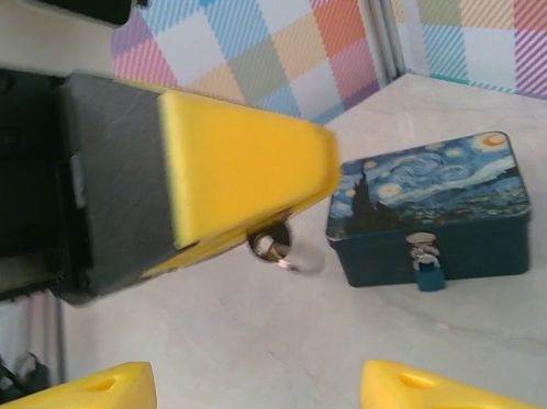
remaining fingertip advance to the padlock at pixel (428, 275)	26.9 centimetres.
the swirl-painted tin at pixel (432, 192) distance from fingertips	35.8 centimetres.
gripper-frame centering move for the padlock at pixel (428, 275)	Right by 16.3 centimetres, down by 15.0 centimetres.
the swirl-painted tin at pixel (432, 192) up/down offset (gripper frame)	Down by 8.1 centimetres.
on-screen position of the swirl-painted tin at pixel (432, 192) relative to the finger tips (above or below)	Above.
